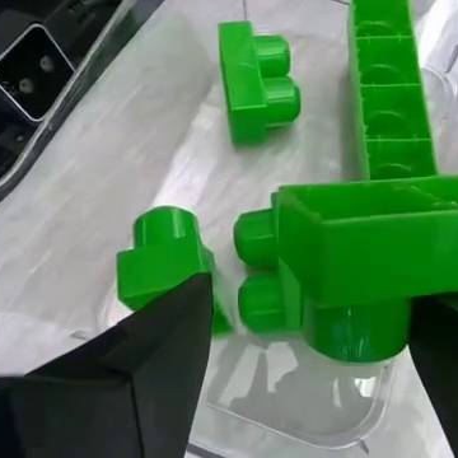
Euclidean distance, fingertips → the long green block at (x=420, y=252), in inches? Digits only. Answer: 1.5
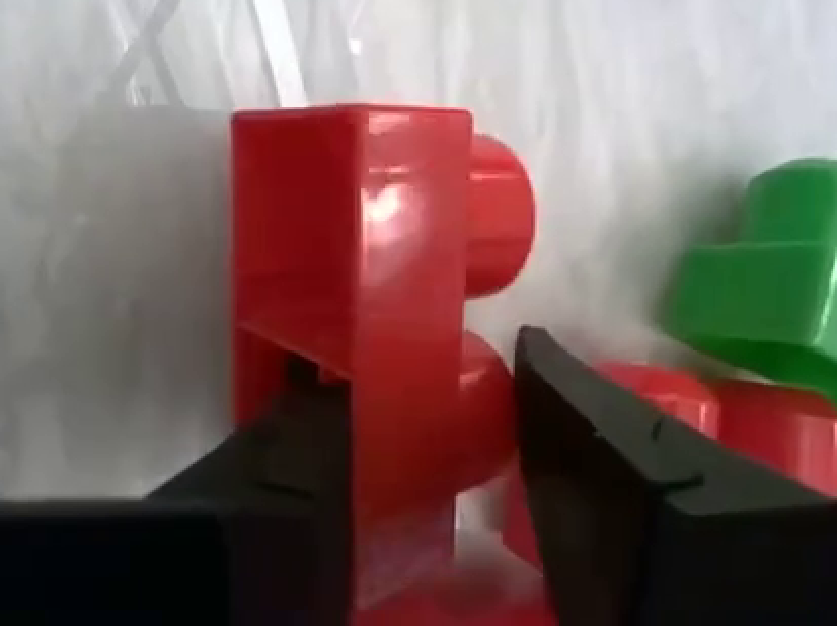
Euclidean distance, fingertips → the red block at (x=353, y=310), in inches? Digits only. Answer: 1.5
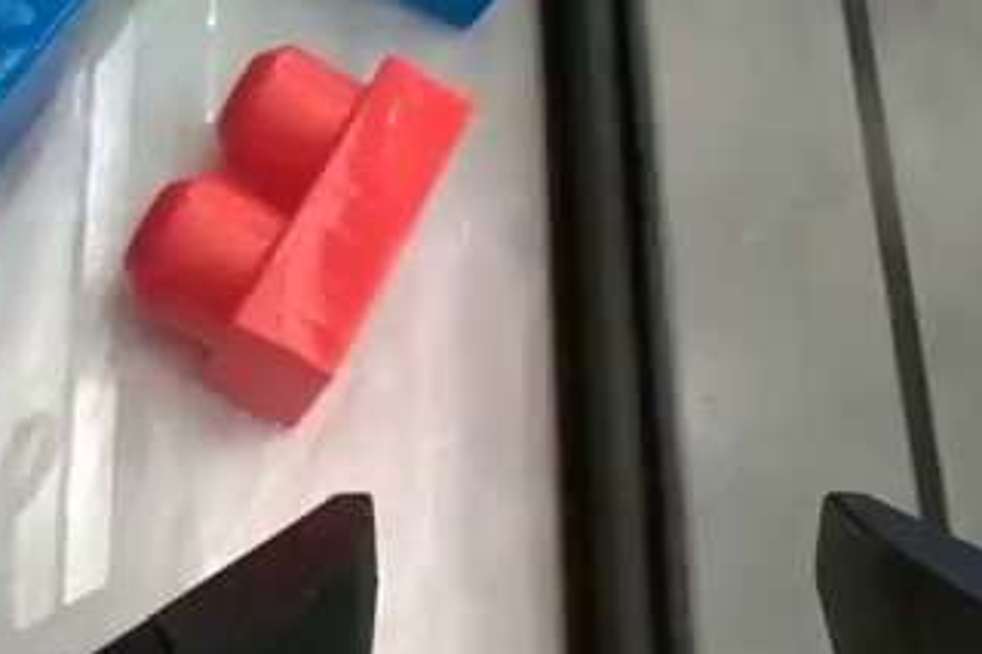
Euclidean distance, fingertips → the red block at (x=296, y=228), in inches? Digits only. Answer: 3.6
